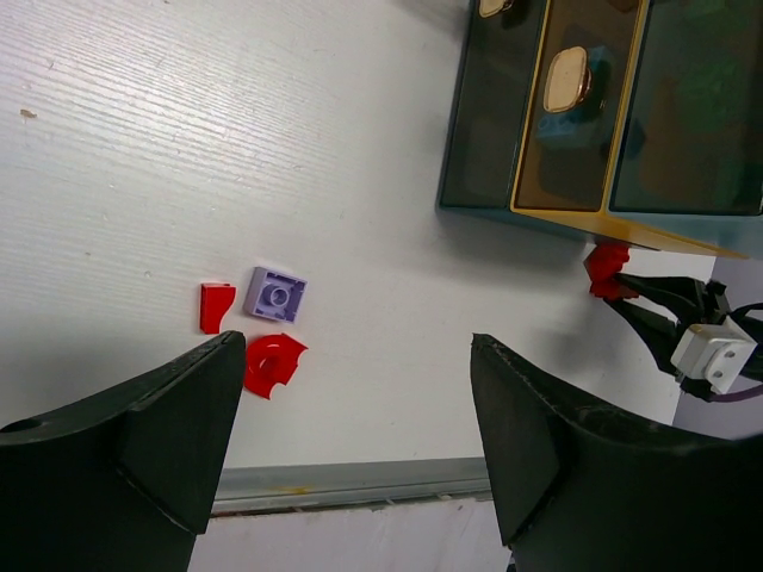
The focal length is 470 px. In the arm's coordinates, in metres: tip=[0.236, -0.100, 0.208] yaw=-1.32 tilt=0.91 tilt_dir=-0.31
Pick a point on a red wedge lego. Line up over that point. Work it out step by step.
Red wedge lego: pixel (216, 305)
Going straight down, the gripper lands at: (197, 278)
Offset right in the image ≈ 0.007 m
Offset up in the image ≈ -0.017 m
Image right, in the arm's axes = (cos(yaw), sin(yaw)) = (cos(-1.32), sin(-1.32)) = (0.248, -0.969)
Image up, in the arm's axes = (-sin(yaw), cos(yaw)) = (0.969, 0.248)
Move = offset right * image right + offset up * image up = 0.007 * (0.248, -0.969) + (-0.017) * (0.969, 0.248) = (-0.015, -0.011) m
Goal = tip + move = (0.236, -0.100) + (-0.015, -0.011) = (0.221, -0.111) m
Length of the move = sqrt((-0.015)^2 + (-0.011)^2) = 0.019 m
Lined up already (within 0.02 m)? 0.019 < 0.02, so yes
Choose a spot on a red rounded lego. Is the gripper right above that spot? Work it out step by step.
Red rounded lego: pixel (273, 364)
Going straight down, the gripper lands at: (197, 278)
Offset right in the image ≈ 0.045 m
Offset up in the image ≈ -0.064 m
Image right, in the arm's axes = (cos(yaw), sin(yaw)) = (cos(-1.32), sin(-1.32)) = (0.248, -0.969)
Image up, in the arm's axes = (-sin(yaw), cos(yaw)) = (0.969, 0.248)
Move = offset right * image right + offset up * image up = 0.045 * (0.248, -0.969) + (-0.064) * (0.969, 0.248) = (-0.051, -0.059) m
Goal = tip + move = (0.236, -0.100) + (-0.051, -0.059) = (0.185, -0.159) m
Length of the move = sqrt((-0.051)^2 + (-0.059)^2) = 0.078 m
Lined up (within 0.02 m)? 0.078 >= 0.02, so no
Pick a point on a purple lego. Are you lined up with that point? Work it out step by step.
Purple lego: pixel (275, 294)
Going straight down, the gripper lands at: (197, 278)
Offset right in the image ≈ 0.049 m
Offset up in the image ≈ -0.014 m
Image right, in the arm's axes = (cos(yaw), sin(yaw)) = (cos(-1.32), sin(-1.32)) = (0.248, -0.969)
Image up, in the arm's axes = (-sin(yaw), cos(yaw)) = (0.969, 0.248)
Move = offset right * image right + offset up * image up = 0.049 * (0.248, -0.969) + (-0.014) * (0.969, 0.248) = (-0.001, -0.051) m
Goal = tip + move = (0.236, -0.100) + (-0.001, -0.051) = (0.235, -0.151) m
Length of the move = sqrt((-0.001)^2 + (-0.051)^2) = 0.051 m
Lined up (within 0.02 m)? 0.051 >= 0.02, so no
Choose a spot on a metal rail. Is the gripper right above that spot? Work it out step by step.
Metal rail: pixel (346, 483)
Going straight down, the gripper lands at: (197, 278)
Offset right in the image ≈ 0.115 m
Offset up in the image ≈ -0.188 m
Image right, in the arm's axes = (cos(yaw), sin(yaw)) = (cos(-1.32), sin(-1.32)) = (0.248, -0.969)
Image up, in the arm's axes = (-sin(yaw), cos(yaw)) = (0.969, 0.248)
Move = offset right * image right + offset up * image up = 0.115 * (0.248, -0.969) + (-0.188) * (0.969, 0.248) = (-0.154, -0.158) m
Goal = tip + move = (0.236, -0.100) + (-0.154, -0.158) = (0.082, -0.258) m
Length of the move = sqrt((-0.154)^2 + (-0.158)^2) = 0.221 m
Lined up (within 0.02 m)? 0.221 >= 0.02, so no
